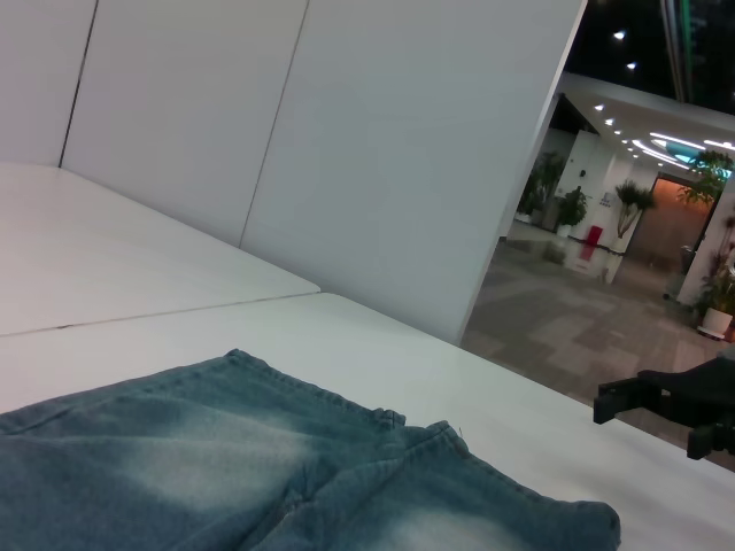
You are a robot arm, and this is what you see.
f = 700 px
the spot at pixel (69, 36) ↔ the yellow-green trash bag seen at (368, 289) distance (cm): Not in frame
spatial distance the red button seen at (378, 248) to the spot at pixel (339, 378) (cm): Can't see any red button
the hems seen at (459, 449) depth estimate (cm): 59.9
